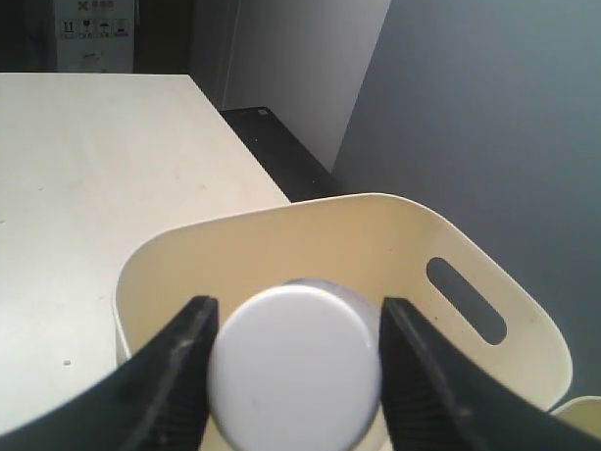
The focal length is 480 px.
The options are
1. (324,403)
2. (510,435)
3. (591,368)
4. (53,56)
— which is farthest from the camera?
(53,56)

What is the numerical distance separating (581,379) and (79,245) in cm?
62.1

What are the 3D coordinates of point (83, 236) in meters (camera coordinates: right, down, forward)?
(-0.198, 0.010, 0.447)

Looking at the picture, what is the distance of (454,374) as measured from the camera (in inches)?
3.21

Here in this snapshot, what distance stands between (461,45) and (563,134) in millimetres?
199

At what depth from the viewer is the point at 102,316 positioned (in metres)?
0.39

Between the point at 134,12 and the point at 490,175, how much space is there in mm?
1134

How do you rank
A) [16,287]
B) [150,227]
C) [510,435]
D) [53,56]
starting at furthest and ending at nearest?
[53,56] → [150,227] → [16,287] → [510,435]

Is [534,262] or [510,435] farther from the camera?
[534,262]

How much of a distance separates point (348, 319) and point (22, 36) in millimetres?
1791

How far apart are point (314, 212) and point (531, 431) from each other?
0.28 meters

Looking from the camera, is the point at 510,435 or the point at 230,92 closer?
the point at 510,435

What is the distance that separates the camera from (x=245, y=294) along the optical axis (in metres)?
0.34

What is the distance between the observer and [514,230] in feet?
2.23

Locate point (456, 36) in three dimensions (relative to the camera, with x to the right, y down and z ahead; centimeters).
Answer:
(22.9, -27.7, 70.1)

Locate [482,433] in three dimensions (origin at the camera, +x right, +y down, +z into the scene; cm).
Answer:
(2.4, 2.8, 6.6)

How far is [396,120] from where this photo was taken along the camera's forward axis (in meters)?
0.83

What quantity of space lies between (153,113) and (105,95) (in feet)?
0.23

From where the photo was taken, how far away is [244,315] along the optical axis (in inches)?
3.86

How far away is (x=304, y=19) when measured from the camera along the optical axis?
1084mm

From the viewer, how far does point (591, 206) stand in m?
0.59

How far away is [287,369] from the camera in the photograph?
0.303 ft
